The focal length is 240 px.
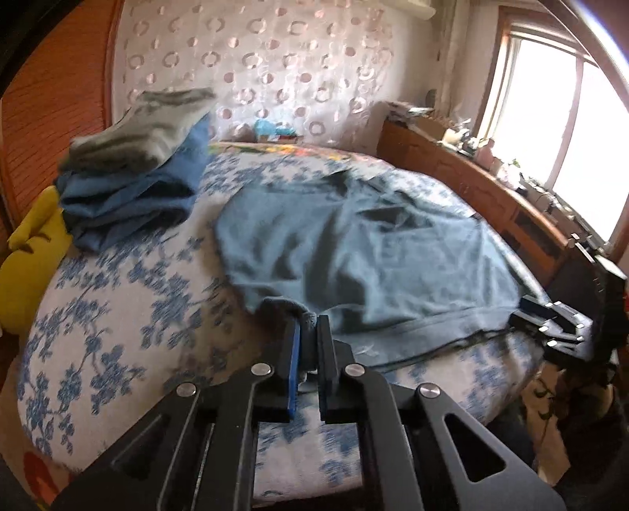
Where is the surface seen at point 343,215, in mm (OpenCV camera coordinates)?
(43, -57, 284)

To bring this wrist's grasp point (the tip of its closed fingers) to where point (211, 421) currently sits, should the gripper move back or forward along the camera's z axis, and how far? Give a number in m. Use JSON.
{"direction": "back", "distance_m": 0.071}

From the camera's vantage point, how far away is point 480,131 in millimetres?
1387

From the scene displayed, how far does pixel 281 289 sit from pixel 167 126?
19.3cm

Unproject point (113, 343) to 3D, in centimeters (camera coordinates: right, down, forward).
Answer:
(-14.1, 5.8, 12.8)

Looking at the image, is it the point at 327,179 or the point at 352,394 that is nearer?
the point at 352,394

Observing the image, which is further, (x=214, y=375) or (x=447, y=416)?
(x=214, y=375)

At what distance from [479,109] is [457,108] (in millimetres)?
223

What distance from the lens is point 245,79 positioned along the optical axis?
148.8 cm

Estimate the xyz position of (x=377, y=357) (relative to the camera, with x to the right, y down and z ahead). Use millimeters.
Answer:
(51, 67, 160)

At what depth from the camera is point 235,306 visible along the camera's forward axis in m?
0.179

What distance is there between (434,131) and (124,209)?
2075mm

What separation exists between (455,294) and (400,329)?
10.1cm

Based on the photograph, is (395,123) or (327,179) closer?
(327,179)

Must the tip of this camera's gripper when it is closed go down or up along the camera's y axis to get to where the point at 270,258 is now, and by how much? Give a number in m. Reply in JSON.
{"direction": "up", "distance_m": 0.039}

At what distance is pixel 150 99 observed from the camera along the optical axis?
240 mm

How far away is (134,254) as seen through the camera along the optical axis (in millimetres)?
194

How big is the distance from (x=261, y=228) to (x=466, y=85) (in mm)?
2345

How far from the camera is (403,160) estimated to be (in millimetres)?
1868

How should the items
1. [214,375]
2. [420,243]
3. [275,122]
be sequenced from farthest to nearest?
1. [275,122]
2. [420,243]
3. [214,375]

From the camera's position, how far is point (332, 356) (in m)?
0.085

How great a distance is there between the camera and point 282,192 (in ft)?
0.995

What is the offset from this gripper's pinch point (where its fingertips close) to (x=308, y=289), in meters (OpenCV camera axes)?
(0.001, -0.014, 0.066)

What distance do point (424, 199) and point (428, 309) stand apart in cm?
28.9

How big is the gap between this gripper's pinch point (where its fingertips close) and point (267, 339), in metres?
0.046

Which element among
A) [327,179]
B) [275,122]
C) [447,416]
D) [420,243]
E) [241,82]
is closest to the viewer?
[447,416]

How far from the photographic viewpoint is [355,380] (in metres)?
0.070
